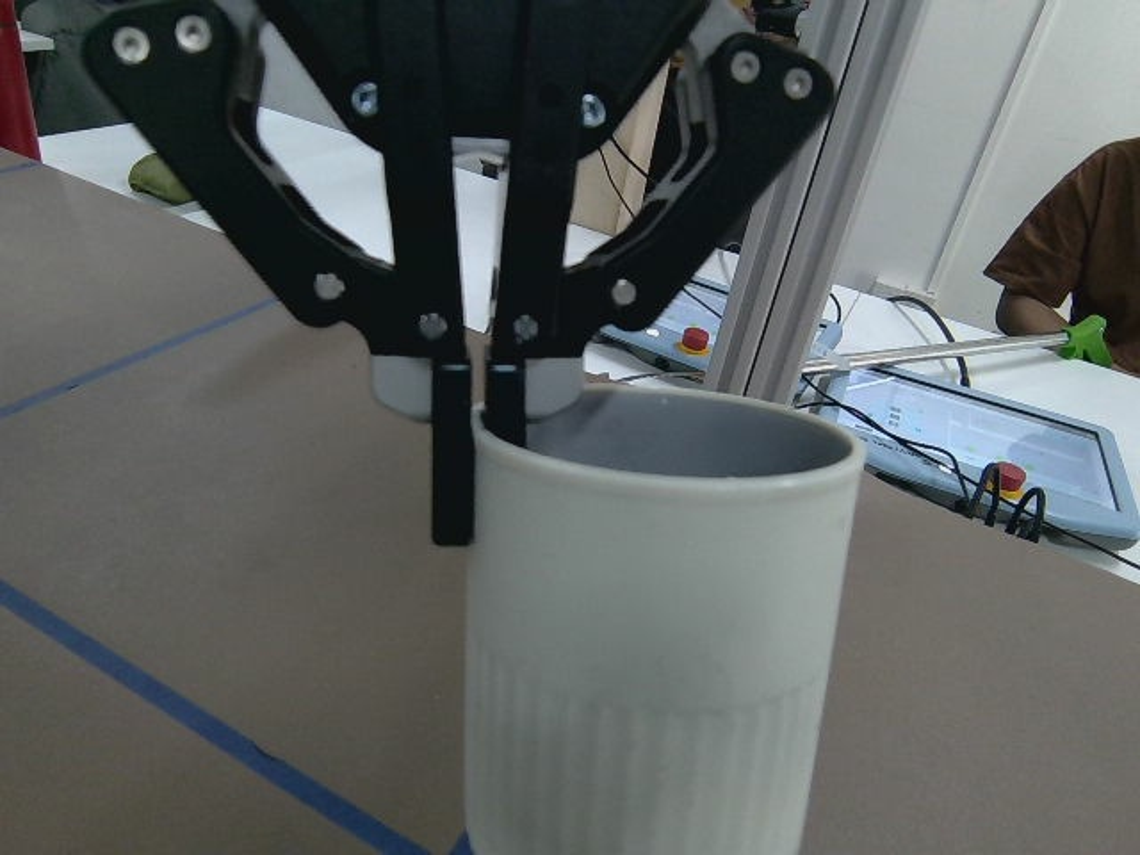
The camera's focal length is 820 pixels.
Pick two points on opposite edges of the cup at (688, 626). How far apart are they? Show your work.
True size ≈ 7.2 cm
Edges: (467, 617), (832, 632)
Apparent size = √((832 - 467)² + (632 - 617)²) = 365 px
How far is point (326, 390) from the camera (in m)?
0.597
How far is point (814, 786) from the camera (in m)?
0.380
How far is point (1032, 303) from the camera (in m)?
1.480
